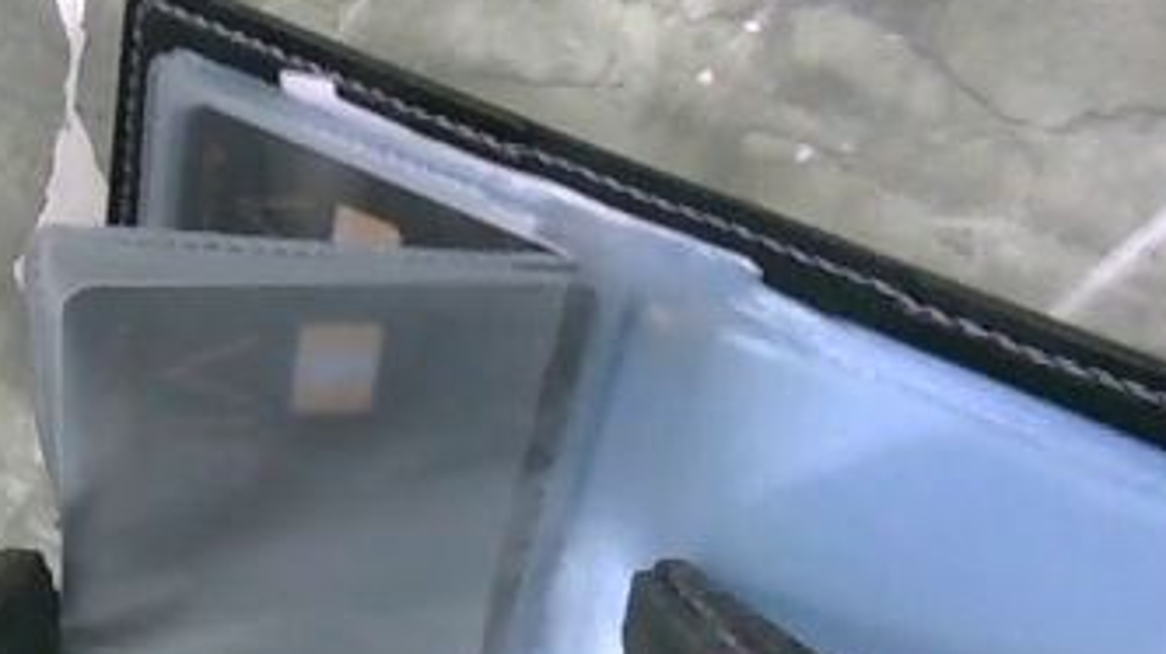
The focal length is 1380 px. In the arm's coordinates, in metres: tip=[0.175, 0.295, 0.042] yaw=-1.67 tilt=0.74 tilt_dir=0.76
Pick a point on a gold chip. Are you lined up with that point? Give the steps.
Gold chip: pixel (337, 361)
Going straight down, the gripper lands at: (431, 523)
Error right in the picture ~ -0.003 m
Error up in the picture ~ 0.023 m
Picture right, in the arm's axes = (cos(yaw), sin(yaw)) = (cos(-1.67), sin(-1.67)) = (-0.099, -0.995)
Picture up, in the arm's axes = (-sin(yaw), cos(yaw)) = (0.995, -0.099)
Move = error right * picture right + error up * picture up = -0.003 * (-0.099, -0.995) + 0.023 * (0.995, -0.099) = (0.023, 0.001) m
Target = tip + move = (0.175, 0.295) + (0.023, 0.001) = (0.198, 0.296) m
Length of the move = sqrt(0.023**2 + 0.001**2) = 0.023 m
Lined up (within 0.02 m)? 0.023 >= 0.02, so no
